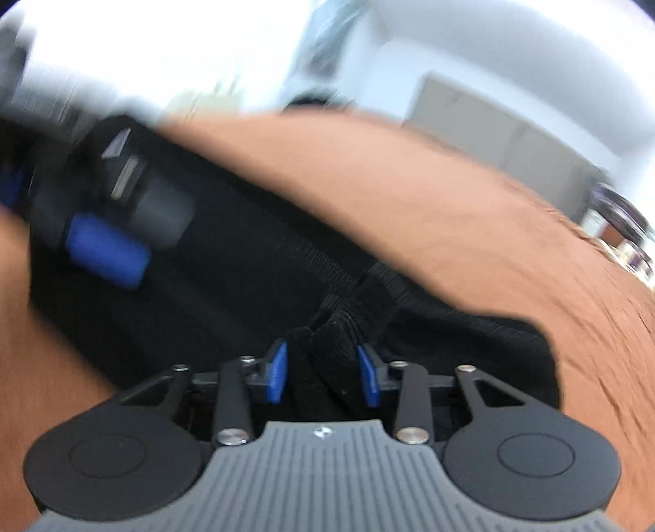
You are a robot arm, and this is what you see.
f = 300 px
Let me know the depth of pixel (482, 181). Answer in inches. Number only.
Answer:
41.5
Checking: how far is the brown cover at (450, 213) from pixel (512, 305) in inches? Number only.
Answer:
11.3
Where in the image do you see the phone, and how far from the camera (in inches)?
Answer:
Phone not found
